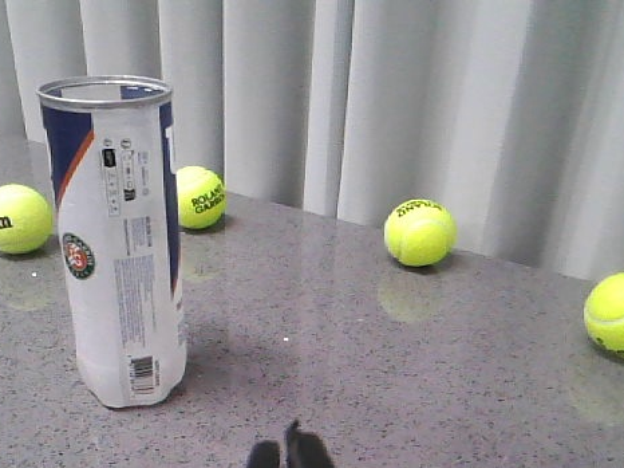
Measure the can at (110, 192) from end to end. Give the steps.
Physical size ~ 21.2 cm
Endpoints: (103, 76), (123, 407)
Size in pixels = sqrt((123 - 103)**2 + (407 - 76)**2) = 332 px
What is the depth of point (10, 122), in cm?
101.9
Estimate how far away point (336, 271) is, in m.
0.649
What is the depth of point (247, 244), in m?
0.698
